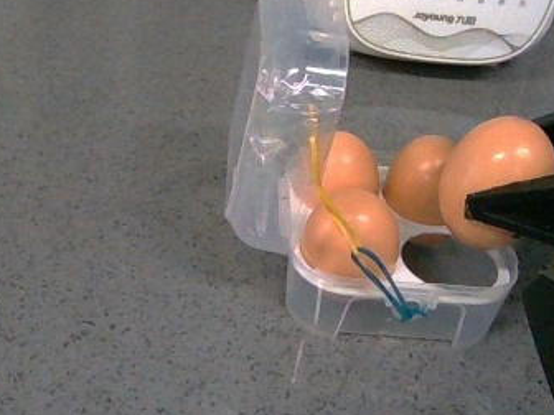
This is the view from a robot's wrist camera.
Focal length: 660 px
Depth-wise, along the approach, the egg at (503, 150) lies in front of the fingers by 142mm.
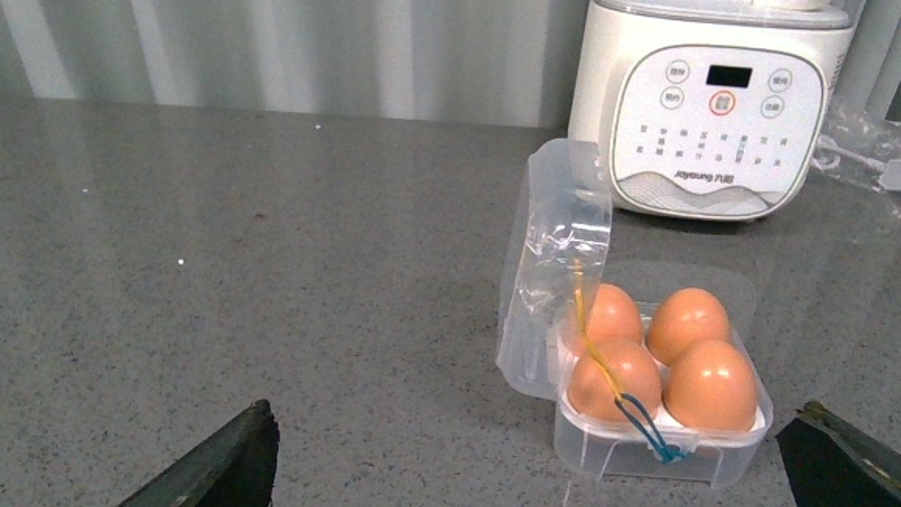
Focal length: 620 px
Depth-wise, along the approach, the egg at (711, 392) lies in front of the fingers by 137mm.
